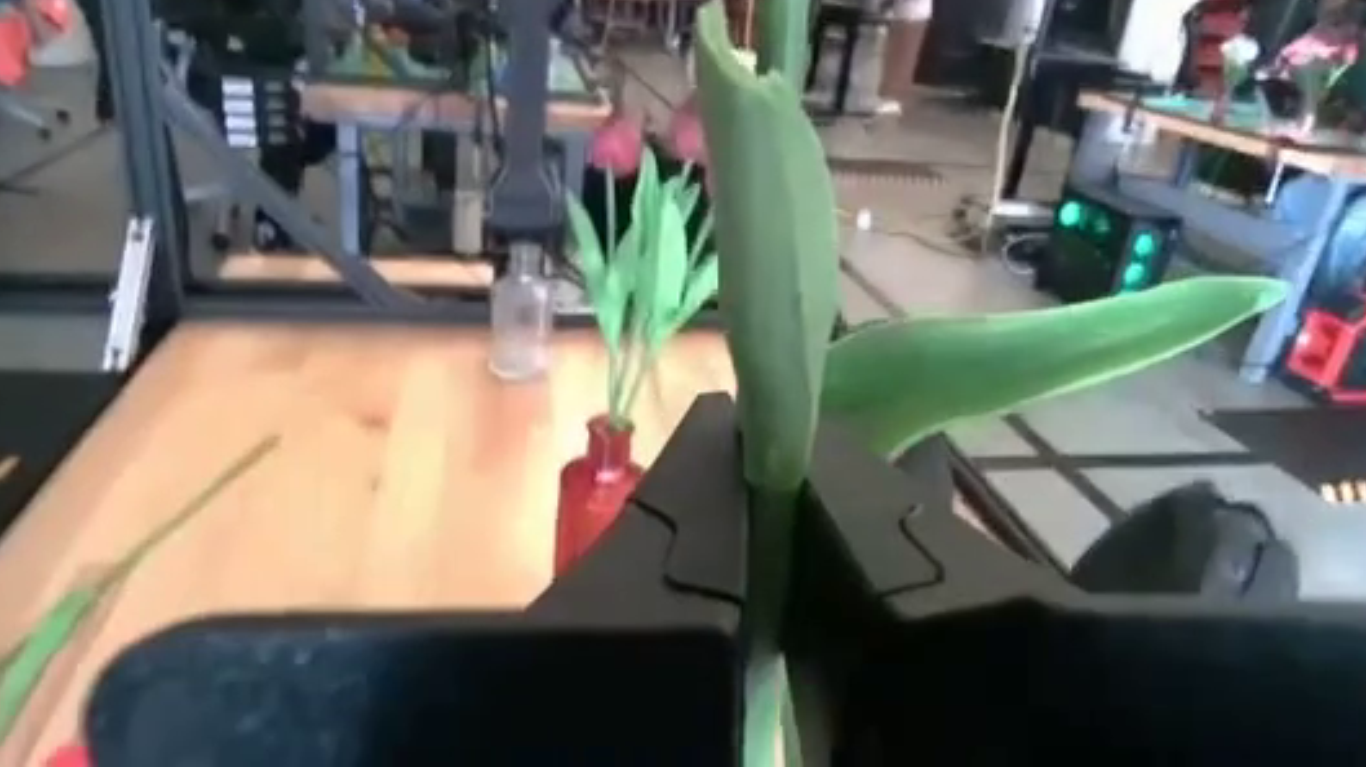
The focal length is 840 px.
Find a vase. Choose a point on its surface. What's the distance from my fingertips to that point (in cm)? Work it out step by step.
Where the fingertips would meet: pixel (733, 437), depth ~ 10.9 cm
Vase: pixel (600, 479), depth ~ 51.0 cm
Forward = object depth - fingertip depth = 51.0 - 10.9 = 40.1 cm
Right of the fingertips ~ -4.2 cm
Down from the fingertips ~ 9.4 cm
Total distance = sqrt(forward**2 + right**2 + down**2) = sqrt(40.1**2 + (-4.2)**2 + 9.4**2) = 41.4 cm
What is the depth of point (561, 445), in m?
0.725
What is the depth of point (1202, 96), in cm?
342.2
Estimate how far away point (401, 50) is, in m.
2.337
